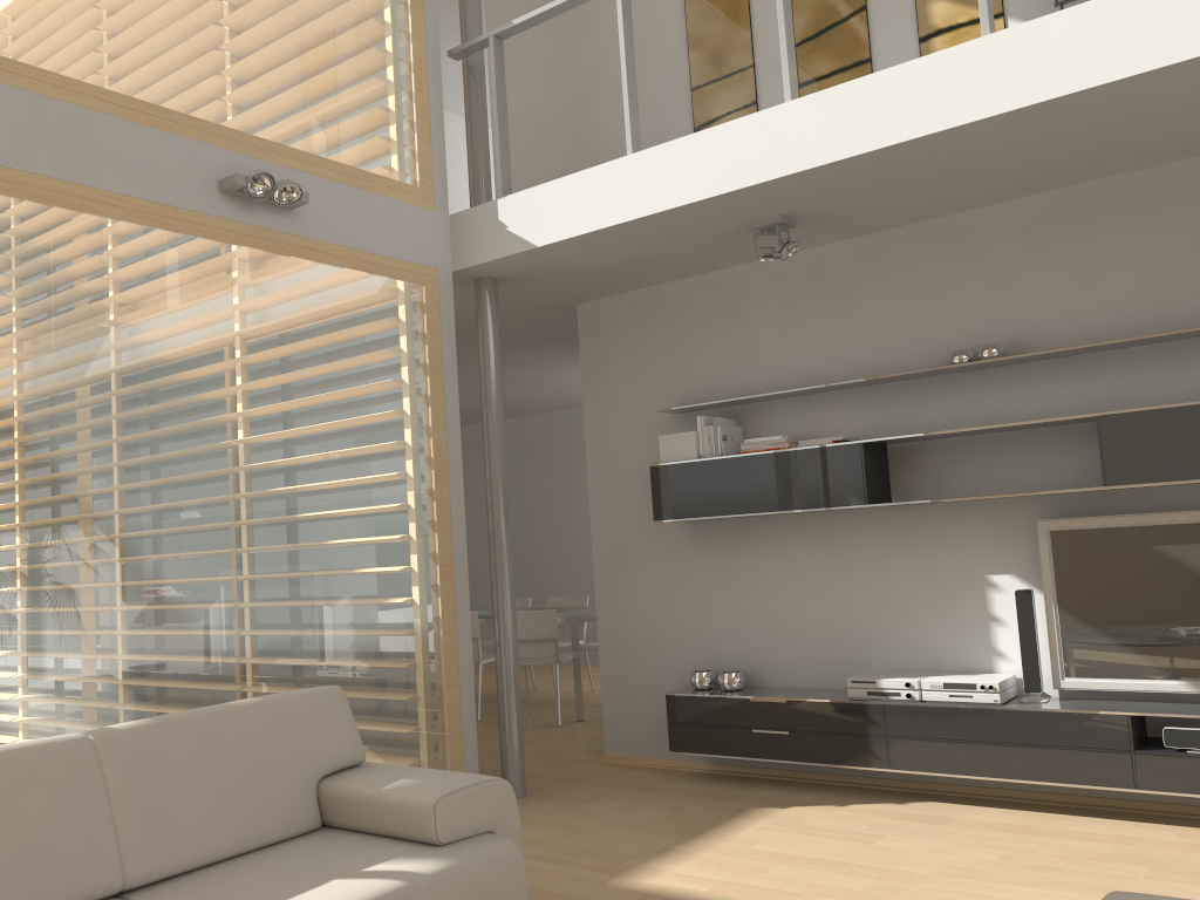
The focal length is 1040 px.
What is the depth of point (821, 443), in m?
5.085
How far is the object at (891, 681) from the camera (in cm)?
486.9
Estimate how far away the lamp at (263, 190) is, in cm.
437.8
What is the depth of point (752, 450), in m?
5.250
